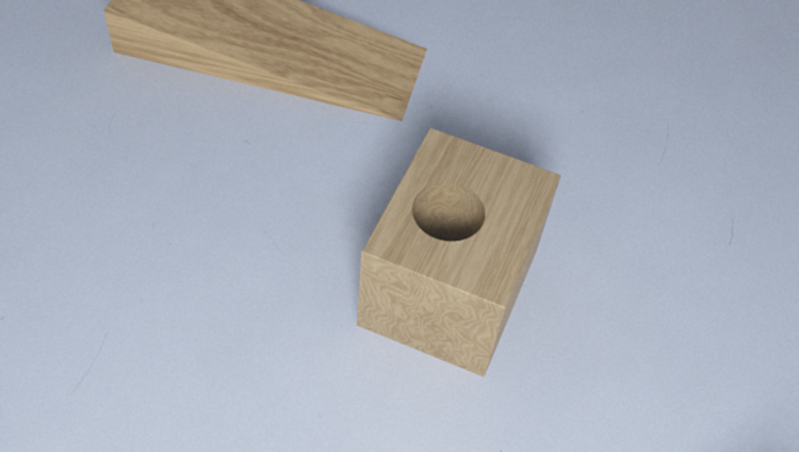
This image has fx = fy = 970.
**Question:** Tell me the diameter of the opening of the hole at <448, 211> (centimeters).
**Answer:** 3.5 cm

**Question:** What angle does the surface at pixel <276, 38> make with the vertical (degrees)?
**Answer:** 80°

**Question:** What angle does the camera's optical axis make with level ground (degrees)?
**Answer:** 54°

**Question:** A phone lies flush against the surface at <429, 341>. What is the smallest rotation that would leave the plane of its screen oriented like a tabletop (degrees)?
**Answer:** 90°

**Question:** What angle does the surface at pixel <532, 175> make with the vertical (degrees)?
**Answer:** 90°

